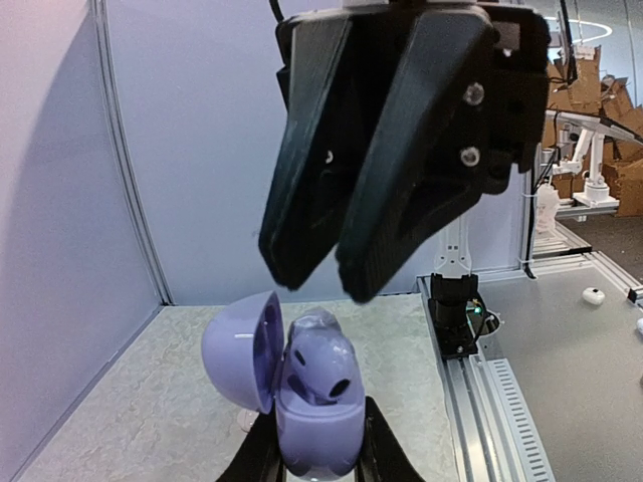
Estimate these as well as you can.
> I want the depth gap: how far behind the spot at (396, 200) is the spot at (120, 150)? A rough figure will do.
74cm.
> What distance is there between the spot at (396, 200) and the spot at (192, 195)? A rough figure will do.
85cm.
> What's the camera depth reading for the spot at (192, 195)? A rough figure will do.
84cm.
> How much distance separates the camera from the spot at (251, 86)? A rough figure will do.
72cm.
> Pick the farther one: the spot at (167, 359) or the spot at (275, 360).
The spot at (167, 359).
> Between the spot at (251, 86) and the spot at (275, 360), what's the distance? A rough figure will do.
76cm.
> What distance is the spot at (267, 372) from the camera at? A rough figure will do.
7cm.
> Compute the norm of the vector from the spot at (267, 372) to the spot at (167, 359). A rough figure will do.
72cm.
